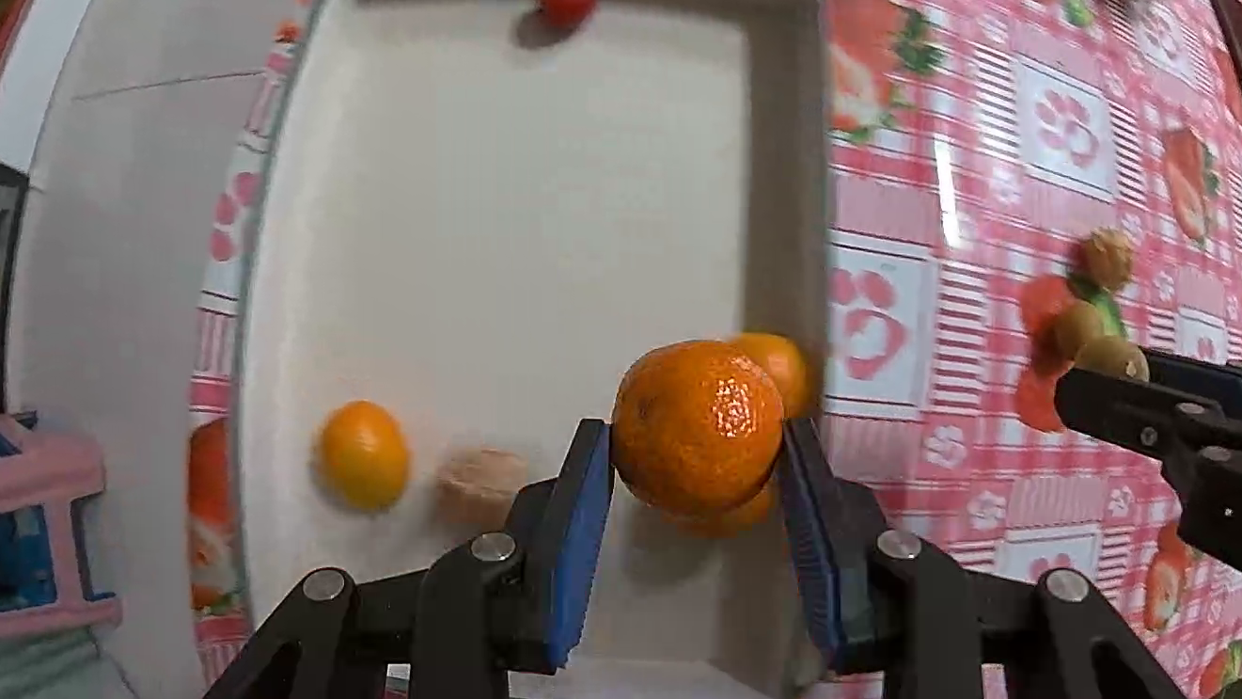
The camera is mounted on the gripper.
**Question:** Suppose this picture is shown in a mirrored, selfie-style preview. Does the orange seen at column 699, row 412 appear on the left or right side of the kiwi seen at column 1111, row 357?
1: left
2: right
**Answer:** 2

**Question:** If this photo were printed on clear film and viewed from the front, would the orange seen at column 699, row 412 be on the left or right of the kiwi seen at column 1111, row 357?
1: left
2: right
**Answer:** 1

